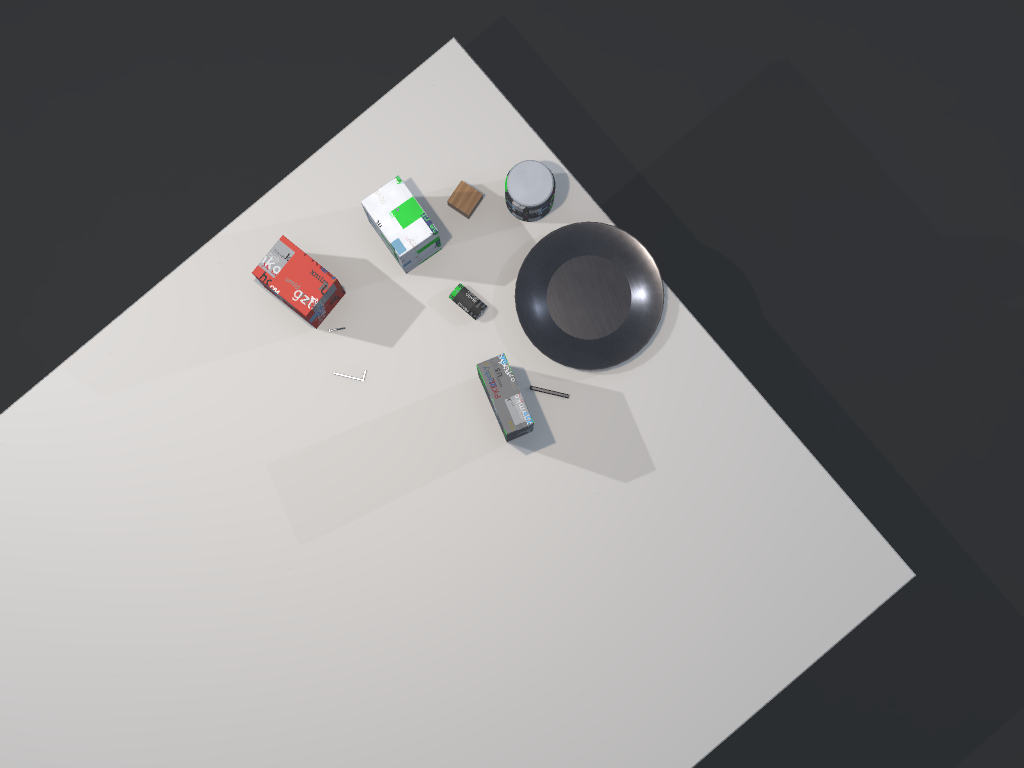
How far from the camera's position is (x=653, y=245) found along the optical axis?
3.880m

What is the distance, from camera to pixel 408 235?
2937 mm

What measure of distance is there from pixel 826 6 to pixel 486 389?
1.326 meters

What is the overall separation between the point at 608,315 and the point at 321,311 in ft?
1.325

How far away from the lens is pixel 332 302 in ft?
10.028

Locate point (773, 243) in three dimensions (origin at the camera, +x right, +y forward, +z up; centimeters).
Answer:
(46.1, 388.0, 24.8)

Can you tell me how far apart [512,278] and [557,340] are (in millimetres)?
110

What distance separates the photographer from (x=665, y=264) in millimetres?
3878

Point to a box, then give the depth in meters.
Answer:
(505, 397), 2.914 meters

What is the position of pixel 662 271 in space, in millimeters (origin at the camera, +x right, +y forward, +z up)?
(265, 3877, 198)

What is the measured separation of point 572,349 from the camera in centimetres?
308.6

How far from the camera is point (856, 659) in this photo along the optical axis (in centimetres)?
382.0

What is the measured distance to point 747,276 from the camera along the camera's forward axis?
3.876 metres

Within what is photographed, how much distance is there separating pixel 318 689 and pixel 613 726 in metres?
0.413

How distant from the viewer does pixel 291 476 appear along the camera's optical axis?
3.083 m

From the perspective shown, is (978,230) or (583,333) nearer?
(583,333)

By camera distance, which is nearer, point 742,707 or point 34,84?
point 742,707
